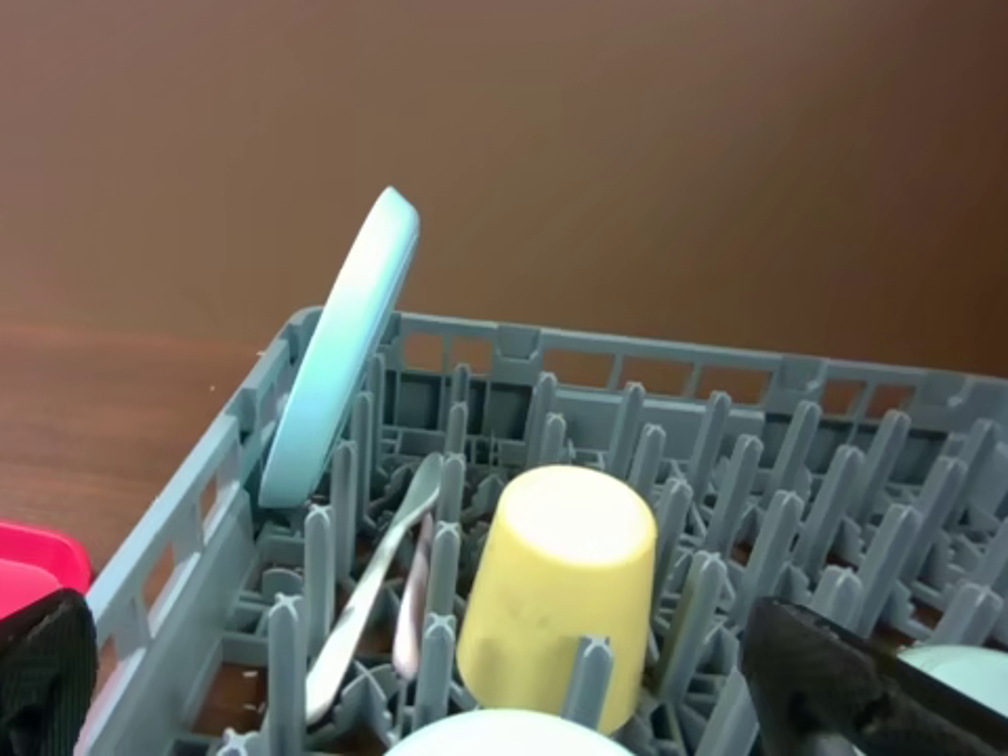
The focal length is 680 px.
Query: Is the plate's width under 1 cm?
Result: no
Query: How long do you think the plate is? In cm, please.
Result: My estimate is 15.1 cm.
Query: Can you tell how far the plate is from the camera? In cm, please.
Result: Looks like 28.5 cm.
